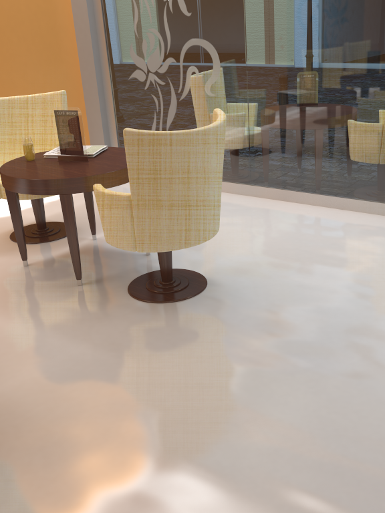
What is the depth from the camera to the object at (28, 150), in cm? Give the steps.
Edges: (26, 137), (30, 160)
Real span across the line of sight ≈ 15.5 cm
Span in pixels = √((30 − 26)² + (160 − 137)²) = 23 px
Focal length ≈ 590 px
Distance from the camera = focal length × real span / span in pixels = 590 × 15.5 / 23 = 397.6 cm
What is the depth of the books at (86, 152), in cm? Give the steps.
Edges: (46, 151), (103, 151)
Real span across the line of sight ≈ 38.0 cm
Span in pixels = 103 − 46 = 57 px
Distance from the camera = focal length × real span / span in pixels = 590 × 38.0 / 57 = 393.3 cm
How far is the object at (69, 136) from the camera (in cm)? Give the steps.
Edges: (67, 109), (71, 157)
Real span across the line of sight ≈ 29.4 cm
Span in pixels = √((71 − 67)² + (157 − 109)²) = 48 px
Distance from the camera = focal length × real span / span in pixels = 590 × 29.4 / 48 = 361.4 cm
